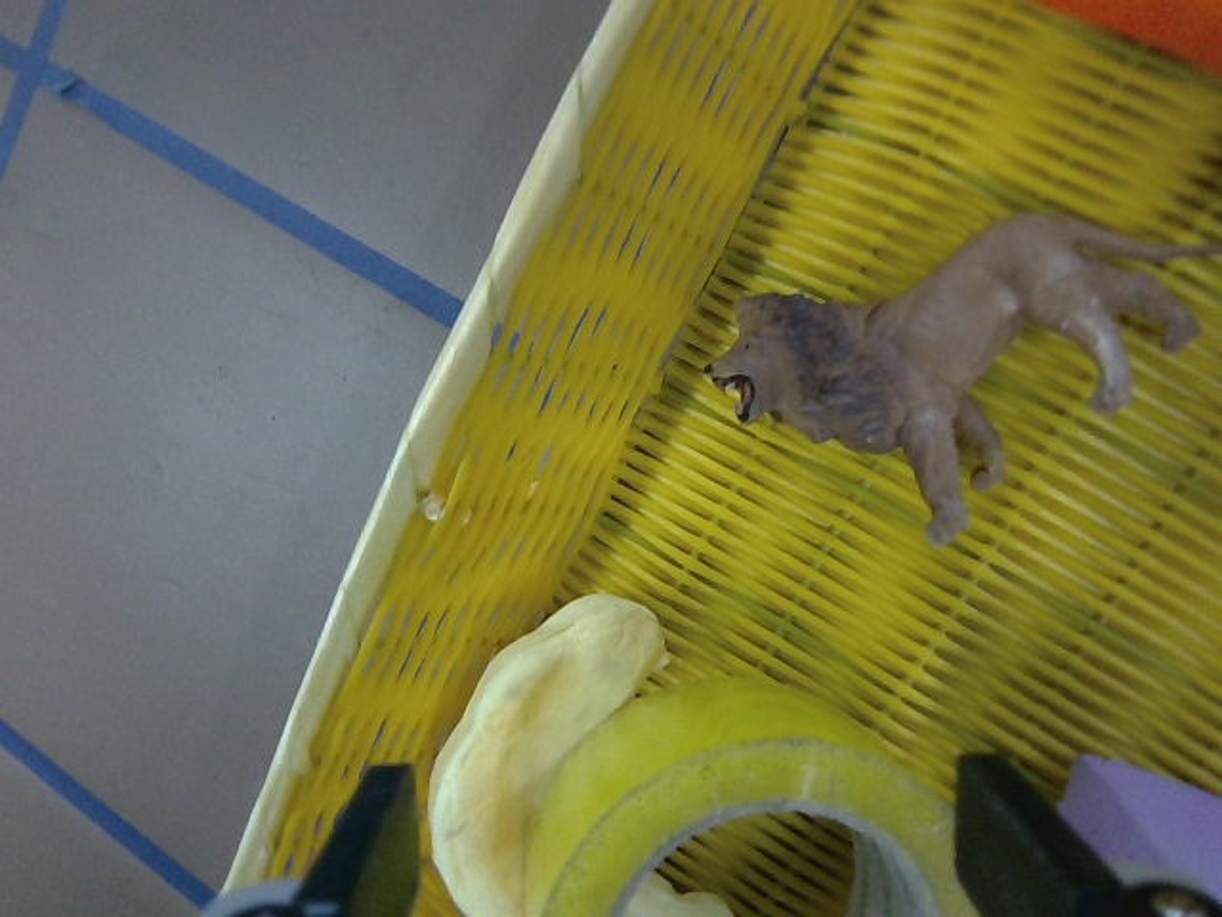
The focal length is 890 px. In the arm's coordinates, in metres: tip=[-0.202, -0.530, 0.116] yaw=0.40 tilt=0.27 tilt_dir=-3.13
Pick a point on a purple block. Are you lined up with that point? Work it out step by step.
Purple block: at (1138, 816)
Going straight down, the gripper lands at: (730, 683)
Gap right in the picture ~ 0.093 m
Gap up in the picture ~ -0.026 m
Picture right, in the arm's axes = (cos(yaw), sin(yaw)) = (cos(0.40), sin(0.40)) = (0.921, 0.389)
Picture up, in the arm's axes = (-sin(yaw), cos(yaw)) = (-0.389, 0.921)
Move = gap right * picture right + gap up * picture up = 0.093 * (0.921, 0.389) + (-0.026) * (-0.389, 0.921) = (0.096, 0.012) m
Target = tip + move = (-0.202, -0.530) + (0.096, 0.012) = (-0.106, -0.518) m
Distance to move = sqrt(0.096**2 + 0.012**2) = 0.097 m
Lined up (within 0.02 m)? 0.097 >= 0.02, so no
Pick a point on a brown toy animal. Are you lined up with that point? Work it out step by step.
Brown toy animal: at (875, 377)
Going straight down, the gripper lands at: (730, 683)
Gap right in the picture ~ 0.038 m
Gap up in the picture ~ 0.076 m
Picture right, in the arm's axes = (cos(yaw), sin(yaw)) = (cos(0.40), sin(0.40)) = (0.921, 0.389)
Picture up, in the arm's axes = (-sin(yaw), cos(yaw)) = (-0.389, 0.921)
Move = gap right * picture right + gap up * picture up = 0.038 * (0.921, 0.389) + 0.076 * (-0.389, 0.921) = (0.005, 0.085) m
Target = tip + move = (-0.202, -0.530) + (0.005, 0.085) = (-0.197, -0.445) m
Distance to move = sqrt(0.005**2 + 0.085**2) = 0.085 m
Lined up (within 0.02 m)? 0.085 >= 0.02, so no
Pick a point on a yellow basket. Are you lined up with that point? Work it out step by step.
Yellow basket: at (736, 148)
Going straight down, the gripper lands at: (730, 683)
Gap right in the picture ~ 0.005 m
Gap up in the picture ~ 0.139 m
Picture right, in the arm's axes = (cos(yaw), sin(yaw)) = (cos(0.40), sin(0.40)) = (0.921, 0.389)
Picture up, in the arm's axes = (-sin(yaw), cos(yaw)) = (-0.389, 0.921)
Move = gap right * picture right + gap up * picture up = 0.005 * (0.921, 0.389) + 0.139 * (-0.389, 0.921) = (-0.049, 0.130) m
Target = tip + move = (-0.202, -0.530) + (-0.049, 0.130) = (-0.251, -0.400) m
Distance to move = sqrt((-0.049)**2 + 0.130**2) = 0.139 m
Lined up (within 0.02 m)? 0.139 >= 0.02, so no
